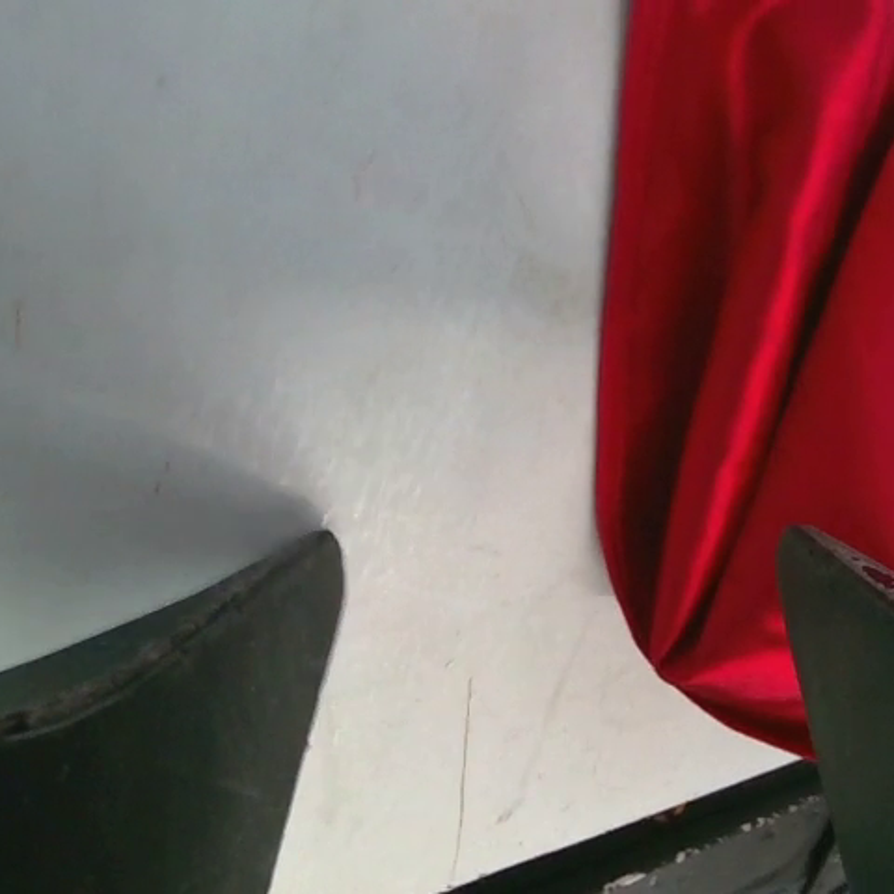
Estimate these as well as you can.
Operator: Are you pointing at the napkin at 861,371 closely enough that the miss is under 4 cm?
Robot: No
Operator: would 4 cm of forward travel leave the gripper short of the napkin at 861,371
Robot: Yes
